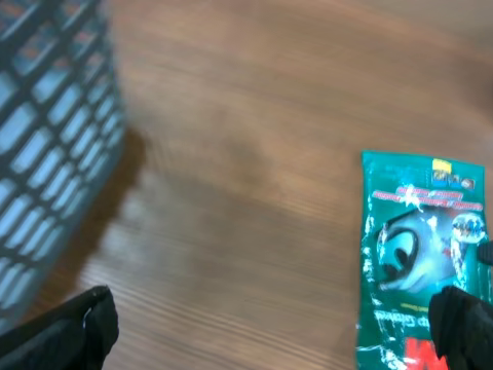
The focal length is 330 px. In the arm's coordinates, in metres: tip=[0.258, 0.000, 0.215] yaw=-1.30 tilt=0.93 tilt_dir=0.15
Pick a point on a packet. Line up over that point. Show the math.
Packet: pixel (424, 229)
Spot straight below the gripper: (231, 337)
Error right in the picture: about 0.201 m
Error up in the picture: about 0.109 m
Picture right, in the arm's axes = (cos(yaw), sin(yaw)) = (cos(-1.30), sin(-1.30)) = (0.267, -0.964)
Picture up, in the arm's axes = (-sin(yaw), cos(yaw)) = (0.964, 0.267)
Move = error right * picture right + error up * picture up = 0.201 * (0.267, -0.964) + 0.109 * (0.964, 0.267) = (0.159, -0.165) m
Target = tip + move = (0.258, 0.000) + (0.159, -0.165) = (0.417, -0.165) m
Length of the move = sqrt(0.159^2 + (-0.165)^2) = 0.229 m
Lined up before moving (within 0.02 m)? 0.229 >= 0.02, so no
